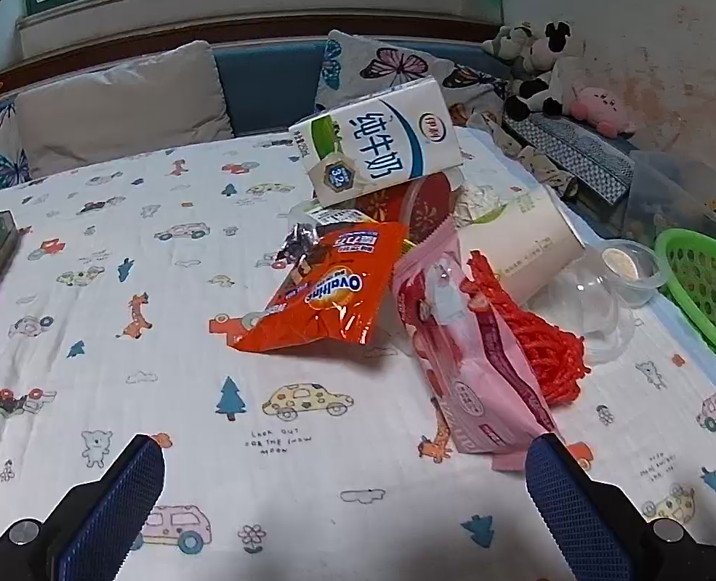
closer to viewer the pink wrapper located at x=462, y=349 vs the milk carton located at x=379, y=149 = pink wrapper
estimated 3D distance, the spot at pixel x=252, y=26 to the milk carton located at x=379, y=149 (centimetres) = 138.7
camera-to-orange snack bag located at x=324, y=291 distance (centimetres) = 25.1
